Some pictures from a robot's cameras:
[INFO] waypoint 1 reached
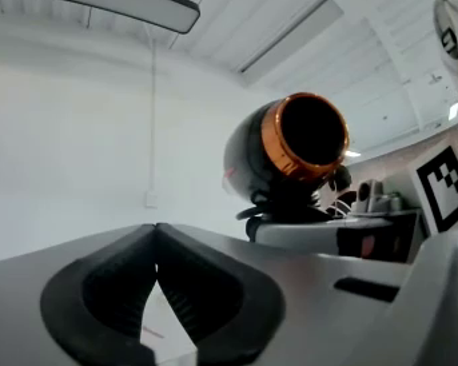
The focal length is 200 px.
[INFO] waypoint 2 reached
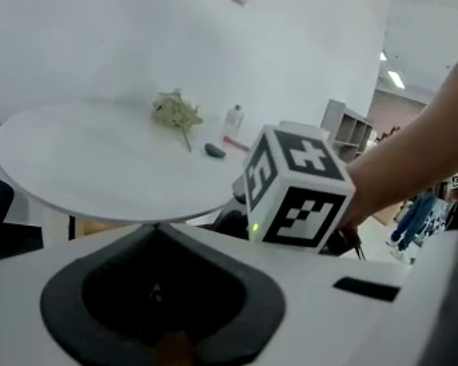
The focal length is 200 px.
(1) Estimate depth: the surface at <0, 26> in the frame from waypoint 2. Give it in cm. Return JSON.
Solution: {"value_cm": 23.7}
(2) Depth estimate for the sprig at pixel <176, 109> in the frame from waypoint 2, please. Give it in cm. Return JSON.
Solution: {"value_cm": 60.2}
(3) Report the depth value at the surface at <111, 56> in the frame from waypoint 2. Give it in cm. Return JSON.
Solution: {"value_cm": 53.9}
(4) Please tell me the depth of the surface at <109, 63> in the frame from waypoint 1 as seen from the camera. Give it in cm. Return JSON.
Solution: {"value_cm": 116.8}
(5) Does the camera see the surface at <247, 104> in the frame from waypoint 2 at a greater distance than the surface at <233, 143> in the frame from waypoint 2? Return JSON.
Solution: {"value": true}
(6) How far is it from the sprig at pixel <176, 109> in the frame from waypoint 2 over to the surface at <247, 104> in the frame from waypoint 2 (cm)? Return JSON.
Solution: {"value_cm": 54.1}
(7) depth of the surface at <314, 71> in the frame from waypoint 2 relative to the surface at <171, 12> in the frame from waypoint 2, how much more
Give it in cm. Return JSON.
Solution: {"value_cm": 67.5}
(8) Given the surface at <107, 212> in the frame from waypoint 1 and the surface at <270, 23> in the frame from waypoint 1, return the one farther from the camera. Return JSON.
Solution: {"value": "surface at <270, 23> in the frame from waypoint 1"}
